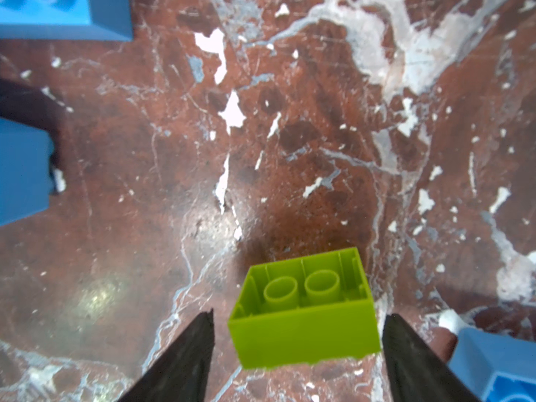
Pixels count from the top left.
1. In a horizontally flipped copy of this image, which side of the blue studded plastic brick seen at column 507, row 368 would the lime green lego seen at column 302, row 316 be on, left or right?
right
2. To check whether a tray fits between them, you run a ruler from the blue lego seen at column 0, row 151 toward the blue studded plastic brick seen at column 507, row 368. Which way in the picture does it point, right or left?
right
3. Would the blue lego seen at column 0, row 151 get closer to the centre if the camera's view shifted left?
yes
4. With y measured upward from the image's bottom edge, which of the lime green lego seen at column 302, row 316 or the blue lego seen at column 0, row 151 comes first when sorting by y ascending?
the lime green lego
